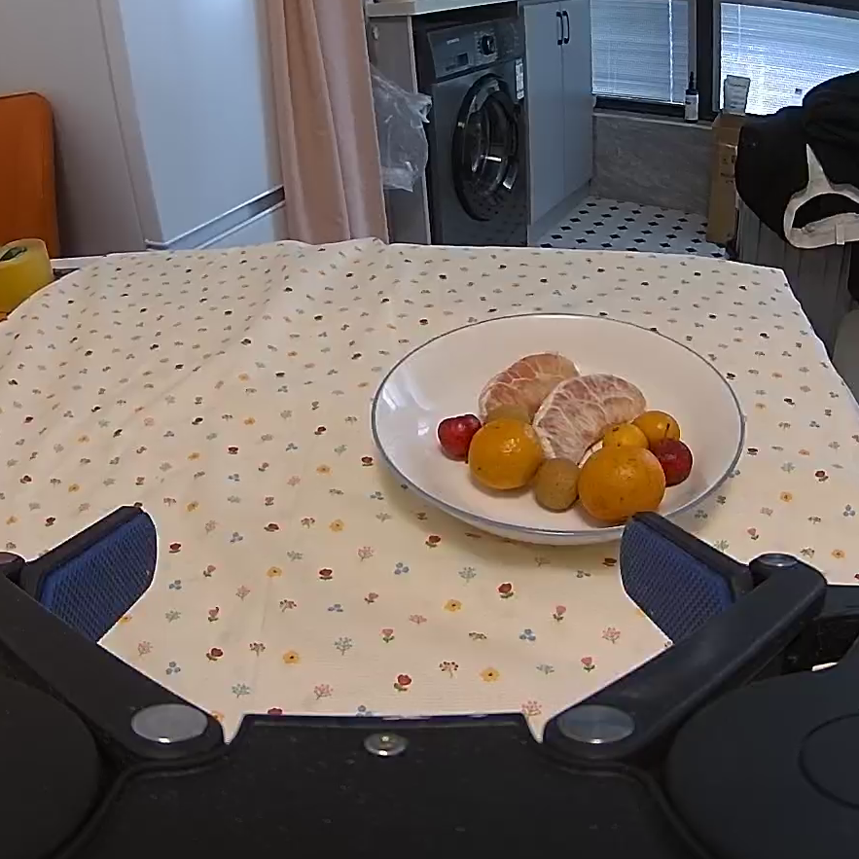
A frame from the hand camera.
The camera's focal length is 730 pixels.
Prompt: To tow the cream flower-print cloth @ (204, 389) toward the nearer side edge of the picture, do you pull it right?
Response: no

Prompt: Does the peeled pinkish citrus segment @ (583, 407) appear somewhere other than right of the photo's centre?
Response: no

